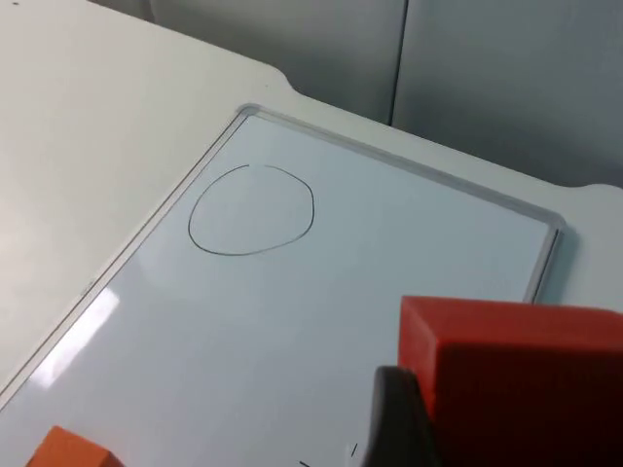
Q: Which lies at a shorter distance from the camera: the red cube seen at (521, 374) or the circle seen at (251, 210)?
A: The red cube is closer to the camera.
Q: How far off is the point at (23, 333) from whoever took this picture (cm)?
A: About 55.1 cm from the camera.
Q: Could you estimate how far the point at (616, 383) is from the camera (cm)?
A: It's about 9.5 cm away.
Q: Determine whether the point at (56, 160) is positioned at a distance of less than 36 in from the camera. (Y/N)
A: Y
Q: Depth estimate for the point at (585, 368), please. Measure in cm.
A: Its depth is about 9.5 cm.
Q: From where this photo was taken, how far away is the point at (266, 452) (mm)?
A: 483 mm, roughly.
